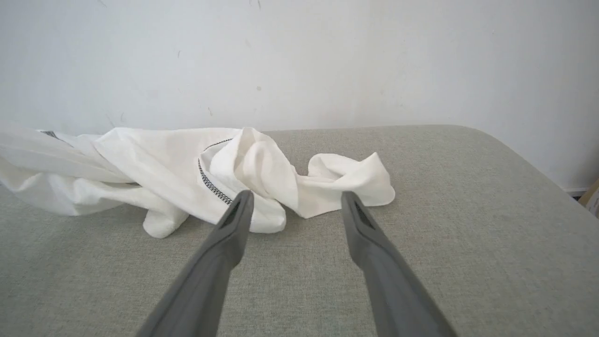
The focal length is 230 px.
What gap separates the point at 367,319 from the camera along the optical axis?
0.526 ft

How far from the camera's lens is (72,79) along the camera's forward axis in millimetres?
498

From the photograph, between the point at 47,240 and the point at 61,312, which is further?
the point at 47,240

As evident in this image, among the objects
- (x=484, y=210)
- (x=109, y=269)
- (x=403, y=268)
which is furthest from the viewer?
(x=484, y=210)

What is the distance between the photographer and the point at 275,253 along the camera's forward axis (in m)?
0.203

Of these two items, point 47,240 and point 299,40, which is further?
point 299,40

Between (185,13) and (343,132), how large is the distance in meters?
0.358

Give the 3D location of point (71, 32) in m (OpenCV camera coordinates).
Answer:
(-0.451, -0.270, 0.439)

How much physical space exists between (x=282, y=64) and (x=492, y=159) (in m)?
0.384

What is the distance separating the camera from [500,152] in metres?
0.334

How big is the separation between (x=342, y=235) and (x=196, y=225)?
0.143 metres

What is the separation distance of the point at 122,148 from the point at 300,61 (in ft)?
1.144

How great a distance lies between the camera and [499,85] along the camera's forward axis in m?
0.452

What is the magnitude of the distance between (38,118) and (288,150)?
27.37 inches

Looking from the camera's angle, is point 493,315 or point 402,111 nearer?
point 493,315

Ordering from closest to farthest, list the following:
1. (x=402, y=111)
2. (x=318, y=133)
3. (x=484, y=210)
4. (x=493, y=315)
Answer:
(x=493, y=315), (x=484, y=210), (x=318, y=133), (x=402, y=111)

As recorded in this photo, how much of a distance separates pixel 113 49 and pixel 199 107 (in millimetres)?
194

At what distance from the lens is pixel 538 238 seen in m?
0.204

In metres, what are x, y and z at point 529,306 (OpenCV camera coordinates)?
(0.169, 0.101, 0.158)

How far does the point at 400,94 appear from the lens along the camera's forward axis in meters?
0.479

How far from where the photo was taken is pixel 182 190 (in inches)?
7.98

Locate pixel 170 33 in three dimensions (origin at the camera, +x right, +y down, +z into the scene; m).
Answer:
(-0.241, -0.255, 0.434)

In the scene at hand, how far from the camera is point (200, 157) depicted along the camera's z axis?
0.215 metres
